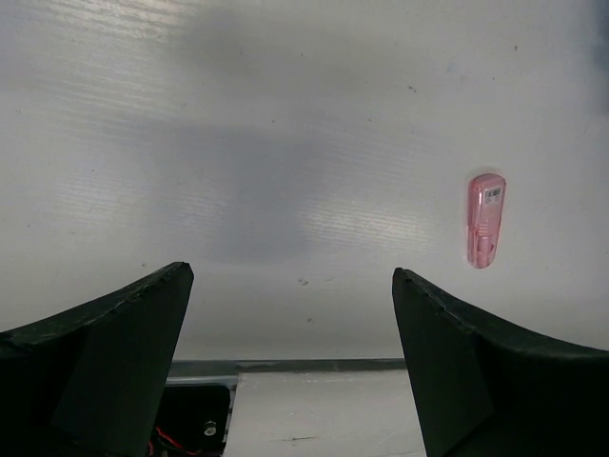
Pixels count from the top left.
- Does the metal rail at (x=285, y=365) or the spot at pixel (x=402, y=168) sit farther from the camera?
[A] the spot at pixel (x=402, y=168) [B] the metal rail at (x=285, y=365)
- B
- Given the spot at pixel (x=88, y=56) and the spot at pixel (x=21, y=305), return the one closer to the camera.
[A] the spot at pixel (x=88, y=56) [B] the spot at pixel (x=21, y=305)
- A
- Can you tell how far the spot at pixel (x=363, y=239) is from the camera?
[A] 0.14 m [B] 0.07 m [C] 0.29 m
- C
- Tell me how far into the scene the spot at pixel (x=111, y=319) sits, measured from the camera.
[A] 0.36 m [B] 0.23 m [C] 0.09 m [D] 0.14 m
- C
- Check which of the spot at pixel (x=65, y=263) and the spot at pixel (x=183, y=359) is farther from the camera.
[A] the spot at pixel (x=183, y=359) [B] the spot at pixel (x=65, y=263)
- A
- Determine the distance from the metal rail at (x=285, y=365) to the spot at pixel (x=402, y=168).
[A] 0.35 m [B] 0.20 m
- B
